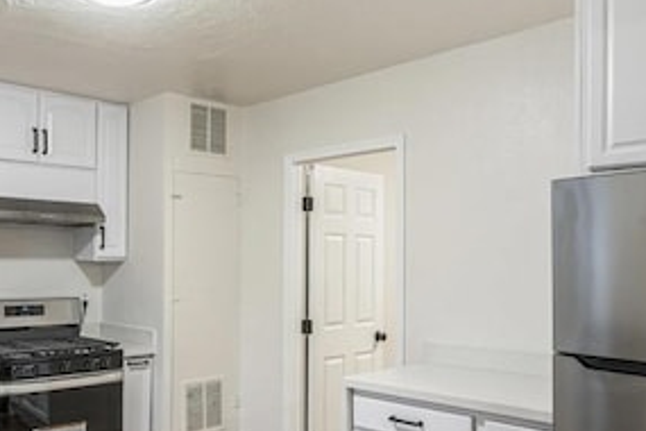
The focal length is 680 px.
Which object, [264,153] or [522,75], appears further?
[264,153]

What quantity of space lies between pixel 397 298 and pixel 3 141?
2.33 m

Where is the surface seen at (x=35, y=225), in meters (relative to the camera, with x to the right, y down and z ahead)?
(-1.81, 0.06, 4.06)

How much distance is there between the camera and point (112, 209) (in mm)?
4168

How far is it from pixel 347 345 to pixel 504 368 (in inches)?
57.1

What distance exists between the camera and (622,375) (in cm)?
201

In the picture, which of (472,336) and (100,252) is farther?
(100,252)

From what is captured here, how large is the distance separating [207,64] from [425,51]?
107 cm

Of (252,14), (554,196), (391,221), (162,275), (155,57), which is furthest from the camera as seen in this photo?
(391,221)

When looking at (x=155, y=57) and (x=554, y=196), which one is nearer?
(x=554, y=196)

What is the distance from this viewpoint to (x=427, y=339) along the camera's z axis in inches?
135

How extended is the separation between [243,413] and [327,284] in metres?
1.02

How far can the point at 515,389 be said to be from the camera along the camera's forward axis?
273 cm

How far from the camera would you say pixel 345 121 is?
12.8 ft

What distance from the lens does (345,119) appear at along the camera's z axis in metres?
3.90

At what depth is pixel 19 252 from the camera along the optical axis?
13.1 ft

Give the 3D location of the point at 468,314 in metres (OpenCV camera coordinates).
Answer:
(0.67, 0.48, 3.30)

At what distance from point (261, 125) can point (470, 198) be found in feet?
5.19

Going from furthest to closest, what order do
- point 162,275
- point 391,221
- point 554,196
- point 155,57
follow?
point 391,221
point 162,275
point 155,57
point 554,196

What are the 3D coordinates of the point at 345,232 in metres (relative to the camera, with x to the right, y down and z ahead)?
(0.13, 0.12, 4.44)

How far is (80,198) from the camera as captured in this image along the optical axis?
158 inches

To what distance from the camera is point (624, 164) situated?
7.54 ft

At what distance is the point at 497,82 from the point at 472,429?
158 cm
